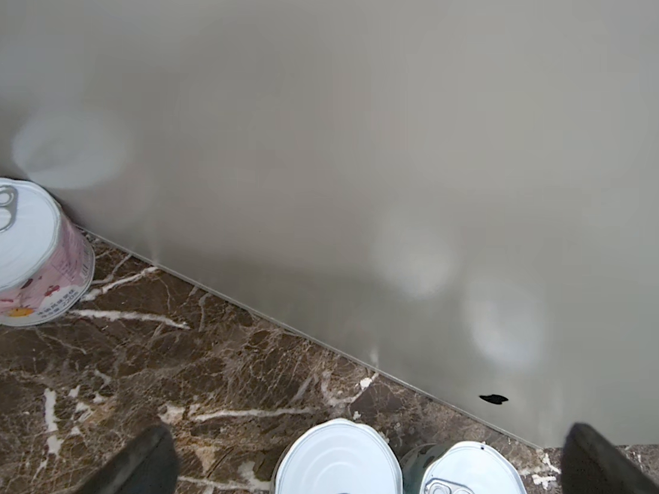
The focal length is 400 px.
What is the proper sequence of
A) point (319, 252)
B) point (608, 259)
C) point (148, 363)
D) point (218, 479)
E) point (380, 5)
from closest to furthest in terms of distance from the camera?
point (380, 5), point (608, 259), point (319, 252), point (218, 479), point (148, 363)

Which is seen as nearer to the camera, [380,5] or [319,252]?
[380,5]

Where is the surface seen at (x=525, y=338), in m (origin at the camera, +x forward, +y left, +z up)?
(0.177, -0.089, -0.039)

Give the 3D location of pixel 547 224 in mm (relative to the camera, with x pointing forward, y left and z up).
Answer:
(114, -65, 6)

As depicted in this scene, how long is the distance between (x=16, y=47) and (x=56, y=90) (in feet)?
0.060

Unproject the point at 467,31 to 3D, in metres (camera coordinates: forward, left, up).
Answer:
(0.080, -0.029, 0.042)

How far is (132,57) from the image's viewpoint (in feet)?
0.441

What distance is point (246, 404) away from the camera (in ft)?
0.996

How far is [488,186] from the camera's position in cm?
11.3

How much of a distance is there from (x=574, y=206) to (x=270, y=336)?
0.258m

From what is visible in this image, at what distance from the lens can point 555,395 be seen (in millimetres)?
213

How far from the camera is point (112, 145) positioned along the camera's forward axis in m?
0.192

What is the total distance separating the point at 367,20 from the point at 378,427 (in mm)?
283

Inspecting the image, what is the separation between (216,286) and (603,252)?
0.827 feet

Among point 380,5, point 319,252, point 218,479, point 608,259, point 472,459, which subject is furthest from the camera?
point 218,479

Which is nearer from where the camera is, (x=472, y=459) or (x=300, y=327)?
(x=472, y=459)

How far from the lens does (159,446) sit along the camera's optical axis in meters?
0.094

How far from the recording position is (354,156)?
127 mm

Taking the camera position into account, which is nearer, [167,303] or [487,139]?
[487,139]

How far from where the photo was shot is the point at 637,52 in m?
0.069

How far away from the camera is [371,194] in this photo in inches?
5.49

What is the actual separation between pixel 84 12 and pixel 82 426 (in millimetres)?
252

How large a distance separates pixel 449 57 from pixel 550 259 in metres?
0.075
